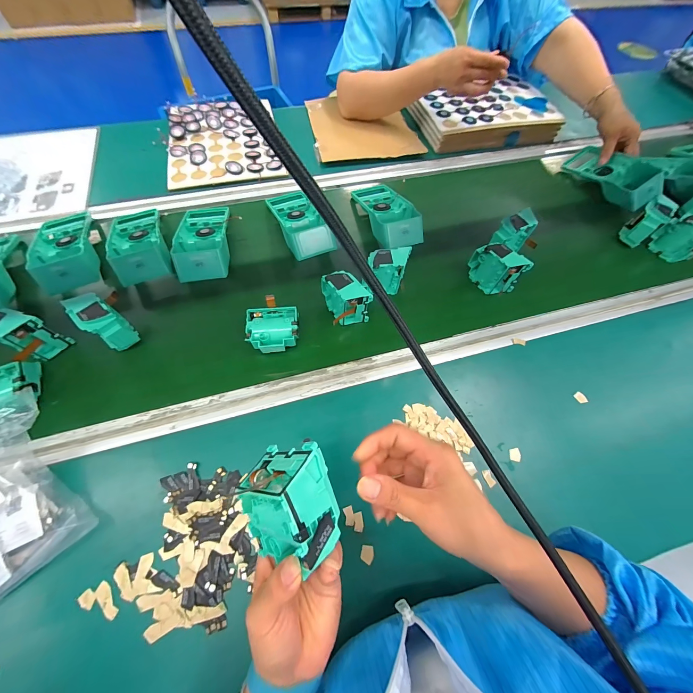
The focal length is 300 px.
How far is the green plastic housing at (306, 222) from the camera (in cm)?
55.3
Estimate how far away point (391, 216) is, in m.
0.550
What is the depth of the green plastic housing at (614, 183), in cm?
64.1
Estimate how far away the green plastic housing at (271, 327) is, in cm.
45.5
